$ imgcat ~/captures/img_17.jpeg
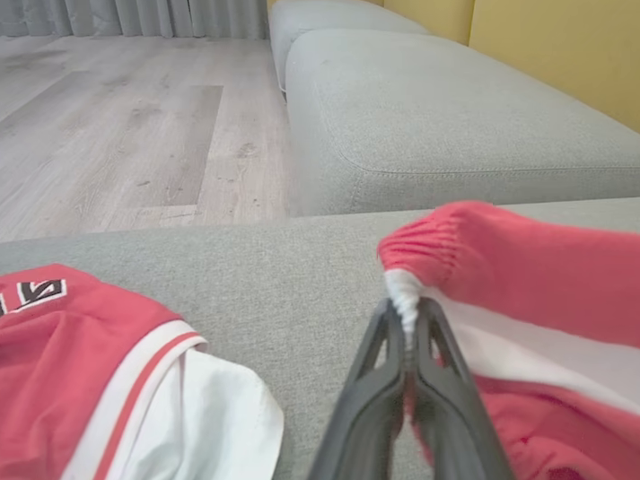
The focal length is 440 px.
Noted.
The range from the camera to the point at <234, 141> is 161.0 cm.
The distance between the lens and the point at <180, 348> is 19.8 cm.
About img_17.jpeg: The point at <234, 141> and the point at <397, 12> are 121.7 cm apart.
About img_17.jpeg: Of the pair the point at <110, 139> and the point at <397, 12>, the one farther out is the point at <397, 12>.
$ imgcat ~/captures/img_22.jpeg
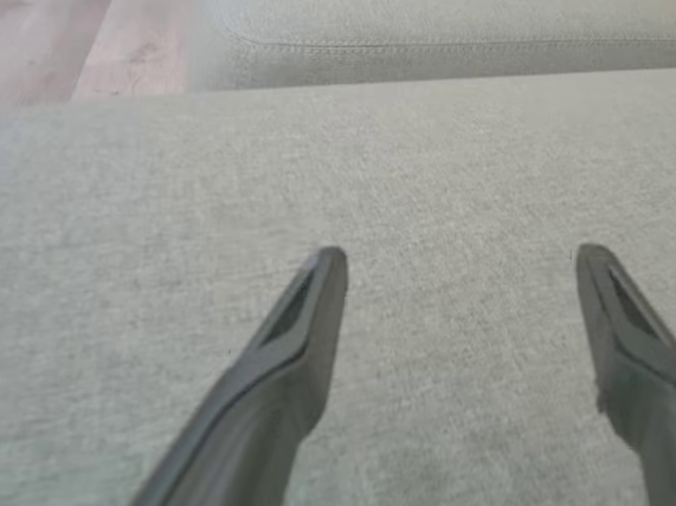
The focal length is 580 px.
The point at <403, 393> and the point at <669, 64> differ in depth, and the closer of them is the point at <403, 393>.
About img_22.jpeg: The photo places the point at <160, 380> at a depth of 13.3 cm.
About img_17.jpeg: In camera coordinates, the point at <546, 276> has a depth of 10.6 cm.
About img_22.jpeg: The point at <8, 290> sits 15.8 cm from the camera.
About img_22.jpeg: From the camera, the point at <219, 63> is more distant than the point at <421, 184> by 31.2 cm.
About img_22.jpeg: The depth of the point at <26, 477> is 11.7 cm.
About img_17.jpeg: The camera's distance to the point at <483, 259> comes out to 10.4 cm.
